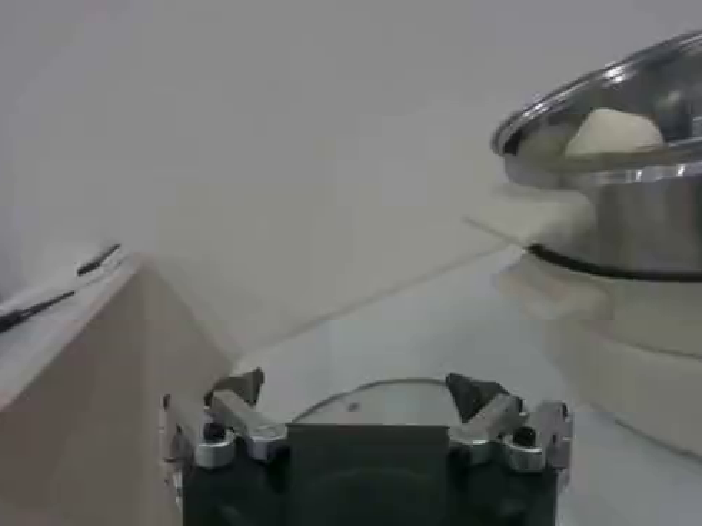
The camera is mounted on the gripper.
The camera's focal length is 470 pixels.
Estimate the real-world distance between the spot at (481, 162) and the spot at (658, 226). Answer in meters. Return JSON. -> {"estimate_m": 0.42}
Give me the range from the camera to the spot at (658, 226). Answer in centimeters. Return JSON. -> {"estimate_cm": 24}
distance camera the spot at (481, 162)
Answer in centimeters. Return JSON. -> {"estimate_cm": 65}
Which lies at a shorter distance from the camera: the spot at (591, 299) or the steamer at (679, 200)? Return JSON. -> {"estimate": "steamer at (679, 200)"}
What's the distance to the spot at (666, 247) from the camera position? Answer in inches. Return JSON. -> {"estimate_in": 10}
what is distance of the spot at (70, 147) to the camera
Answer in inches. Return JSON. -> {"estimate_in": 24}
